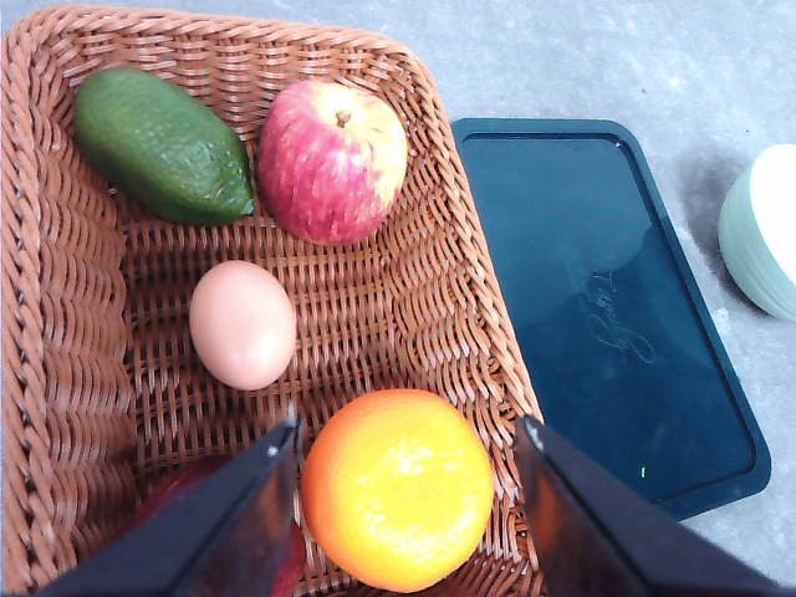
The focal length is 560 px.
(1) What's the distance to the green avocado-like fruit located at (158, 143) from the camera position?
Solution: It's about 241 mm away.
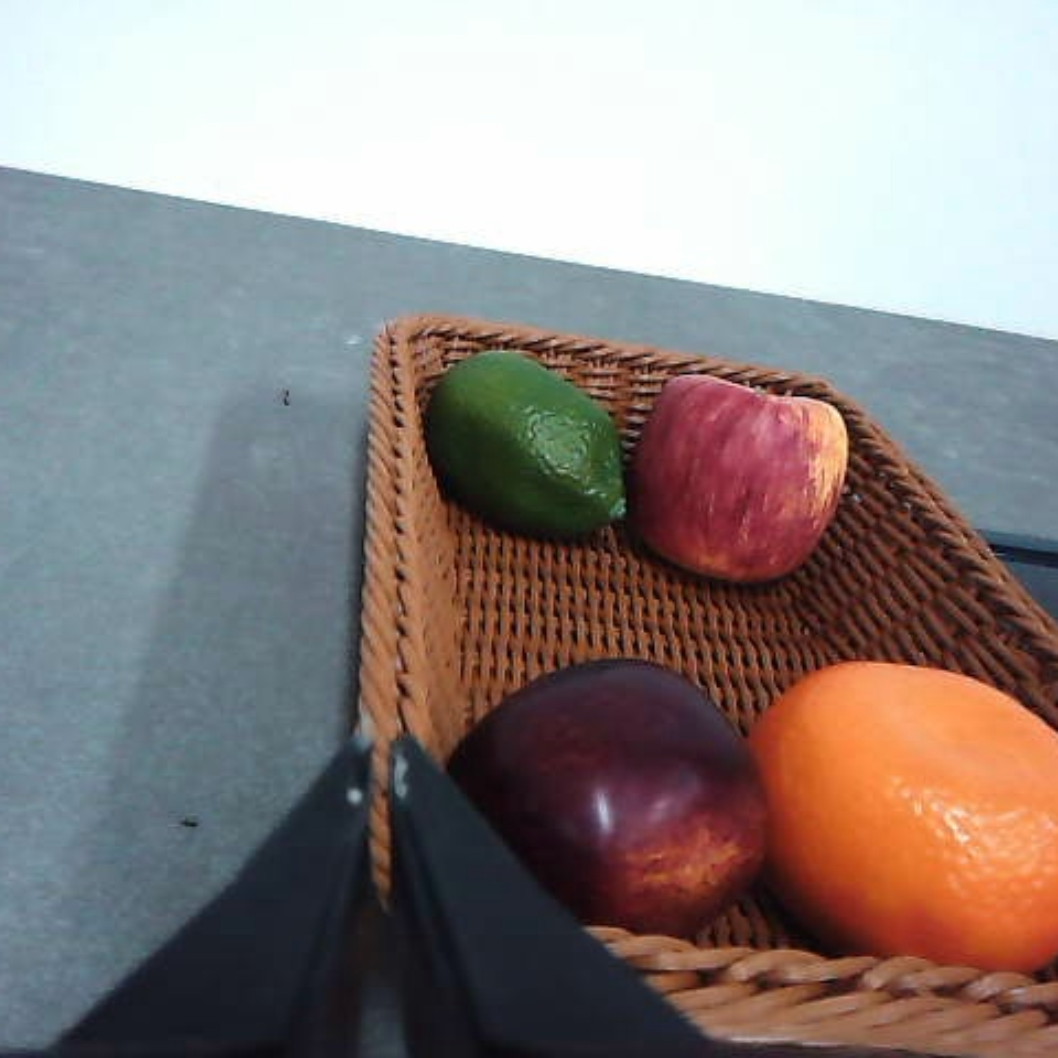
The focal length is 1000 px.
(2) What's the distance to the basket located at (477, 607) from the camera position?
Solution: It's about 334 mm away.
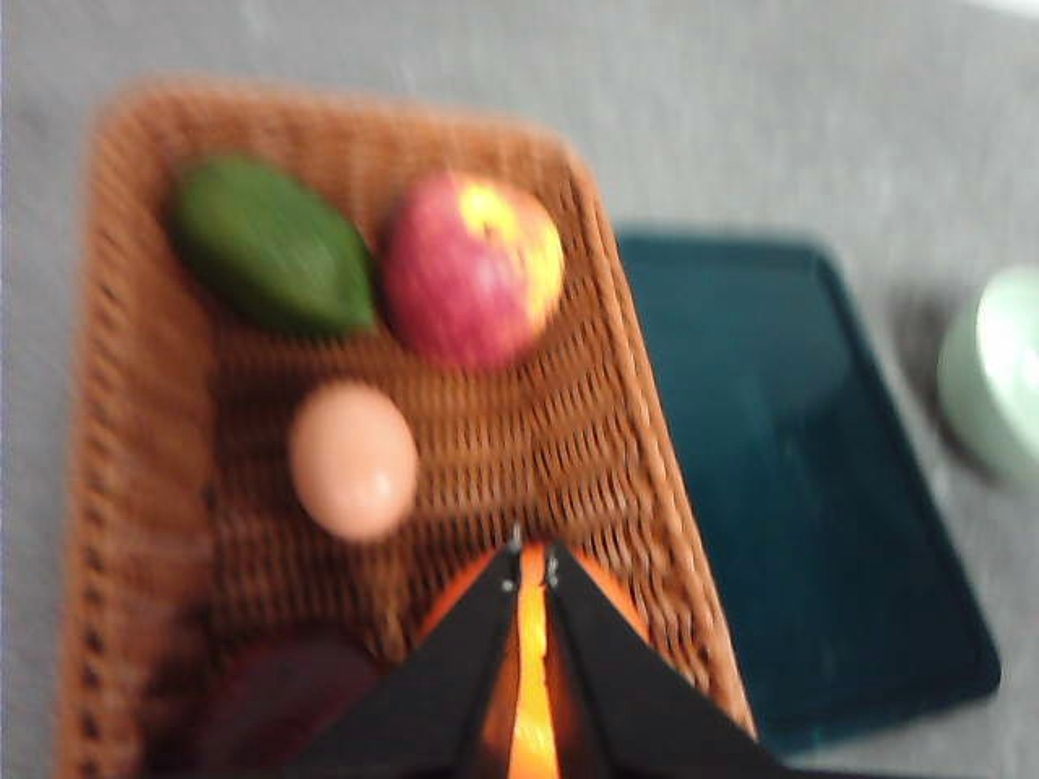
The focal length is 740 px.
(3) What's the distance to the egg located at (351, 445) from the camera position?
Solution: It's about 255 mm away.
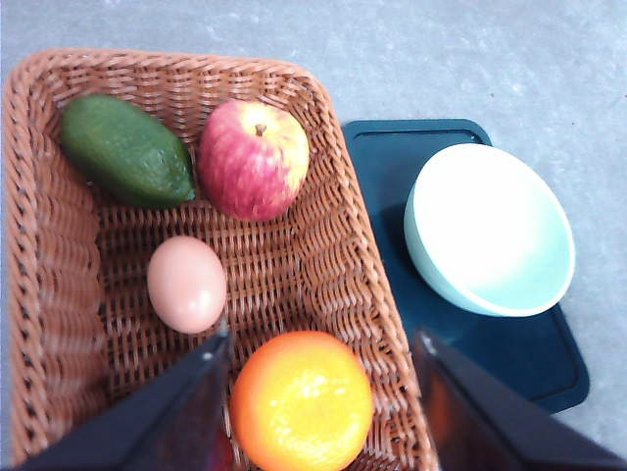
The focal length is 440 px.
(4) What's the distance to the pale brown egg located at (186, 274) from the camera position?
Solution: It's about 254 mm away.
